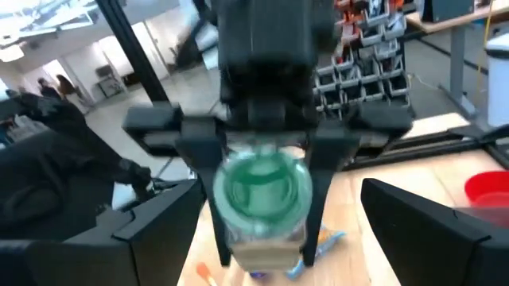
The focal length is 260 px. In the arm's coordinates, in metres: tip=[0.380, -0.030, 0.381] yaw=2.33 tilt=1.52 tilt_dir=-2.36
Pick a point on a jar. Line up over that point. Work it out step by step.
Jar: at (261, 198)
Where the gripper would land: (285, 203)
Error right in the picture ~ -0.010 m
Error up in the picture ~ 0.005 m
Picture right, in the arm's axes = (cos(yaw), sin(yaw)) = (cos(2.33), sin(2.33)) = (-0.688, 0.725)
Picture up, in the arm's axes = (-sin(yaw), cos(yaw)) = (-0.725, -0.688)
Move = error right * picture right + error up * picture up = -0.010 * (-0.688, 0.725) + 0.005 * (-0.725, -0.688) = (0.003, -0.011) m
Target = tip + move = (0.380, -0.030) + (0.003, -0.011) = (0.383, -0.041) m
Distance to move = sqrt(0.003**2 + (-0.011)**2) = 0.011 m
Lined up before moving (within 0.02 m)? 0.011 < 0.02, so yes
